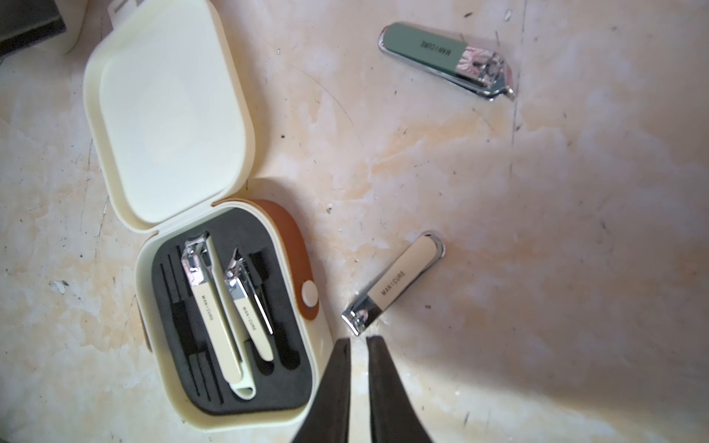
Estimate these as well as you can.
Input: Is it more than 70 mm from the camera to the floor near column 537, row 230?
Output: Yes.
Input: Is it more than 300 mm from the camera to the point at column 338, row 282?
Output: No.
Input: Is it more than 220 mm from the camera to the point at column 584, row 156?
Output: No.
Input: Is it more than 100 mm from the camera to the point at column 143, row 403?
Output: Yes.
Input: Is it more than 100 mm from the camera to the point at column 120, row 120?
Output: Yes.
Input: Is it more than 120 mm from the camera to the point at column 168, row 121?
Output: Yes.
